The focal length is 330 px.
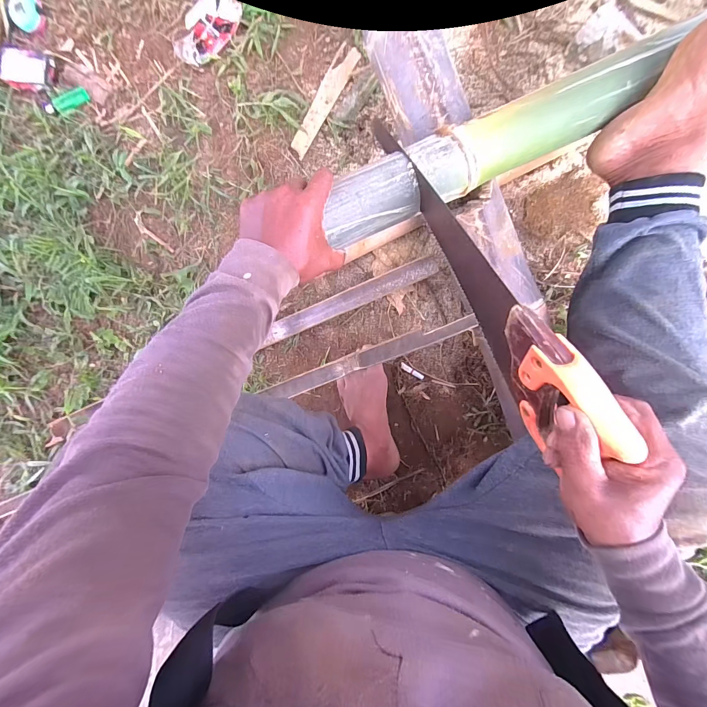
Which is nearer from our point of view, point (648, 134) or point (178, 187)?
point (648, 134)

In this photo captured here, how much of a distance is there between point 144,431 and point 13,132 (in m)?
0.874

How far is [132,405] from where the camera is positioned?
0.233 metres

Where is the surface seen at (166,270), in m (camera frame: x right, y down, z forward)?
(-0.378, -0.168, 0.671)

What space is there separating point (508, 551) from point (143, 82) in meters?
0.996

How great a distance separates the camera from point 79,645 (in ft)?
0.487

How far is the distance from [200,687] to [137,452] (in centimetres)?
14.2

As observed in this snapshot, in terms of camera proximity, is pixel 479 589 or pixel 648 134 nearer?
pixel 479 589

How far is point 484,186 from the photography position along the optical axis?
0.438 metres

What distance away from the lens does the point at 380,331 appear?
0.602m

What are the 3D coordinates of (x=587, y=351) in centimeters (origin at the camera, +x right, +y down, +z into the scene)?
(28.0, -0.2, 39.8)

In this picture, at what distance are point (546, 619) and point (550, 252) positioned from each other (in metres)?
0.509

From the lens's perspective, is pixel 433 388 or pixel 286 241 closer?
pixel 286 241

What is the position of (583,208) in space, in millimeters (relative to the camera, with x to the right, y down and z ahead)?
(381, -240, 550)

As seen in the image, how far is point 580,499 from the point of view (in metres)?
0.248

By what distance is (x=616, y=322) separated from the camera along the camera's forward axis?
0.377m

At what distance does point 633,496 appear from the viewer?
0.233 metres

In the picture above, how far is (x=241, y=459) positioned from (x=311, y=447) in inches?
4.19

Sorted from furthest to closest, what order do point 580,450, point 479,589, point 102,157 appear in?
point 102,157 → point 479,589 → point 580,450

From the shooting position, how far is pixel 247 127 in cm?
61.8

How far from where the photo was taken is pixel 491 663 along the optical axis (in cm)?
21.3

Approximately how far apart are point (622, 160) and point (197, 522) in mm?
603

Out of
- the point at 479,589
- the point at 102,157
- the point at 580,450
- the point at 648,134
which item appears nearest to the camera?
the point at 580,450
